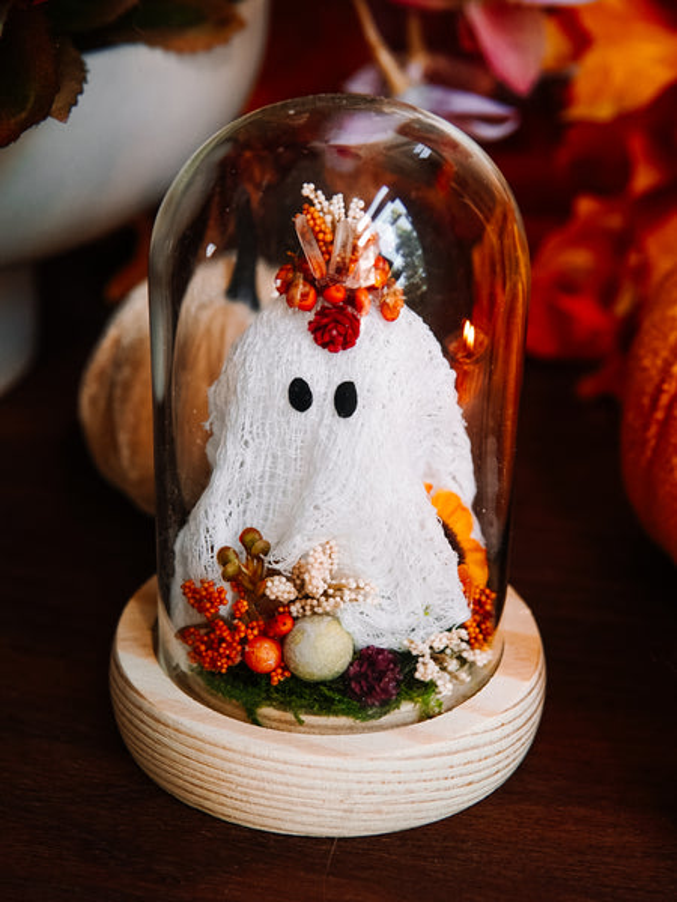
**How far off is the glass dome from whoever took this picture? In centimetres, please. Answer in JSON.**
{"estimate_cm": 34.2}

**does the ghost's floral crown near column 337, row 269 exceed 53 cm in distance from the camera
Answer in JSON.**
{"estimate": false}

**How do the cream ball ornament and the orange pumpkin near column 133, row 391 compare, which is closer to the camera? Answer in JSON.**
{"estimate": "cream ball ornament"}

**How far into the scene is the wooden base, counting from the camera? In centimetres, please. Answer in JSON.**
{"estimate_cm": 32.9}

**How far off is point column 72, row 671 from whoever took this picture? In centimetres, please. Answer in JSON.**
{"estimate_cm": 38.4}

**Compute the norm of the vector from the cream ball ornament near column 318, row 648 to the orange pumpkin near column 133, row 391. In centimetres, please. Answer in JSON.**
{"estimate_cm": 12.3}

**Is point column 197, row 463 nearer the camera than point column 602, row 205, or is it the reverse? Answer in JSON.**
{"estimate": "point column 197, row 463"}

